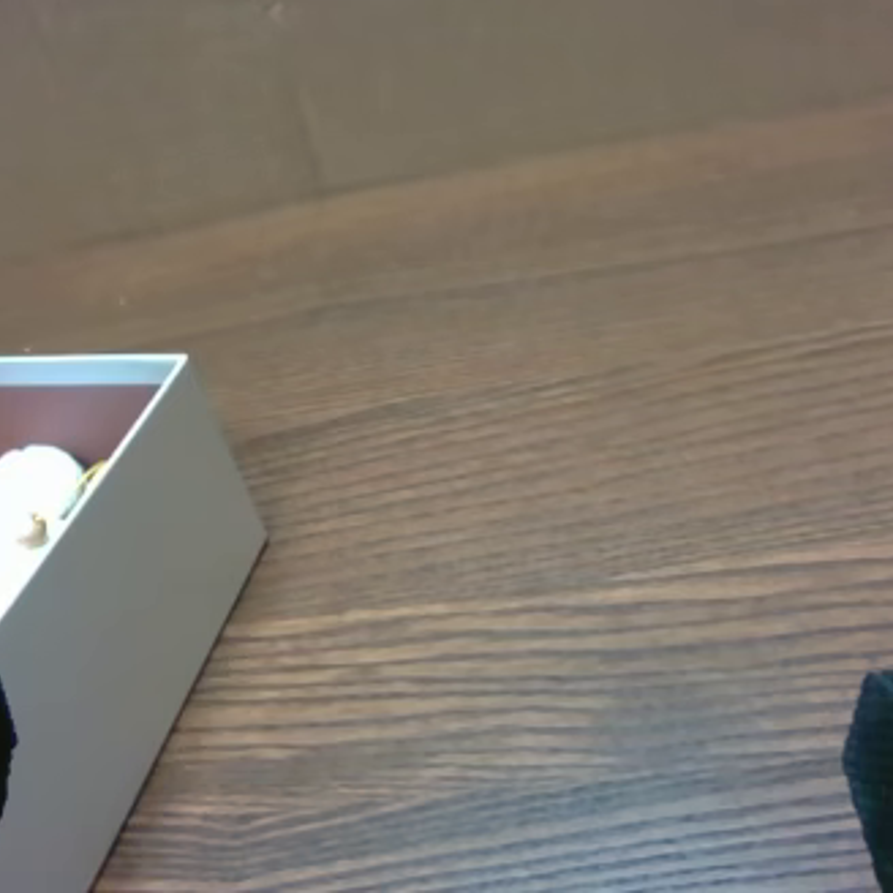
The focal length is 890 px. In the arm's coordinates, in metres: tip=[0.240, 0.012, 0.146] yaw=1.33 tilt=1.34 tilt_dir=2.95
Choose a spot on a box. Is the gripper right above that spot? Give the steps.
Box: pixel (93, 649)
Spot straight below the gripper: below the picture
Offset right in the picture ≈ -0.118 m
Offset up in the picture ≈ 0.104 m
Picture right, in the arm's axes = (cos(yaw), sin(yaw)) = (cos(1.33), sin(1.33)) = (0.238, 0.971)
Picture up, in the arm's axes = (-sin(yaw), cos(yaw)) = (-0.971, 0.238)
Move = offset right × picture right + offset up × picture up = -0.118 × (0.238, 0.971) + 0.104 × (-0.971, 0.238) = (-0.129, -0.090) m
Goal = tip + move = (0.240, 0.012) + (-0.129, -0.090) = (0.111, -0.078) m
Distance to move = √((-0.129)² + (-0.090)²) = 0.157 m
Lined up (within 0.02 m)? 0.157 ≥ 0.02, so no
